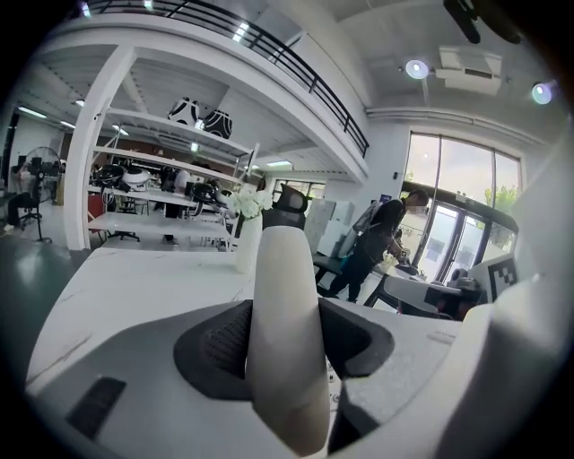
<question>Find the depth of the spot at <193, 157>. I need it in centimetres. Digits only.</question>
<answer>466</answer>
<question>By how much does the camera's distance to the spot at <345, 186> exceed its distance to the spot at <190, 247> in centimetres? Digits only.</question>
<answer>160</answer>
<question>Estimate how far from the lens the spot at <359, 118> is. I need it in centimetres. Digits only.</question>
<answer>297</answer>
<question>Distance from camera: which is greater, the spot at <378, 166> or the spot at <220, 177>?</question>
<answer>spot at <378, 166></answer>
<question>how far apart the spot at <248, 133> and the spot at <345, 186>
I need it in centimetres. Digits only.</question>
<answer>314</answer>
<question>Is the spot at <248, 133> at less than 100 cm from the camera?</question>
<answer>nope</answer>
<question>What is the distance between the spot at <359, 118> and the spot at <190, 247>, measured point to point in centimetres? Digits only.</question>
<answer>536</answer>
